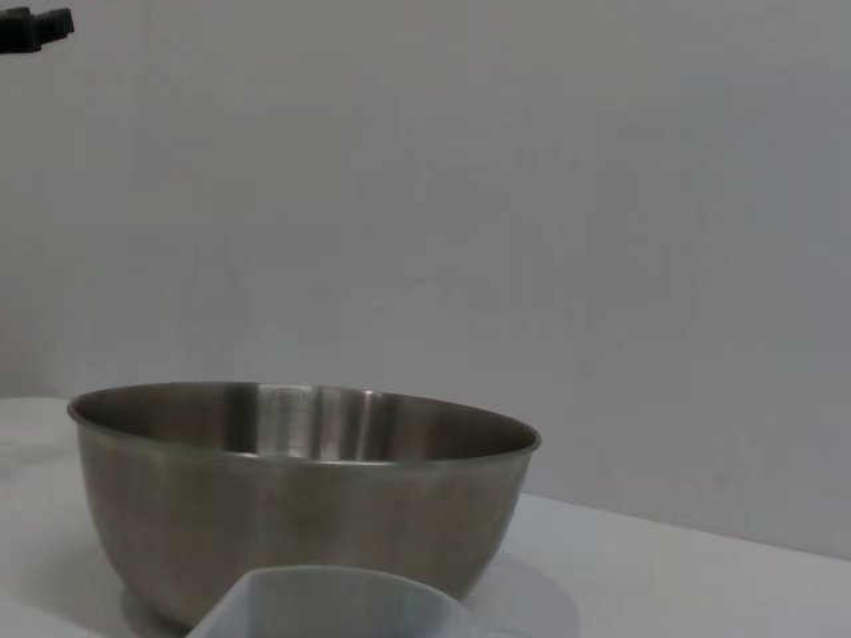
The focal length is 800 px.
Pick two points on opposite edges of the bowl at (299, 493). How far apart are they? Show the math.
Physical size ~ 19.9 cm
Edge pixels: (92, 513), (527, 468)
Size in the image = sqrt((527 - 92)**2 + (513 - 468)**2) = 437 px
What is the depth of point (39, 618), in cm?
37.4
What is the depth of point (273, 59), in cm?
74.2
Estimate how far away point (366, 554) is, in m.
0.335
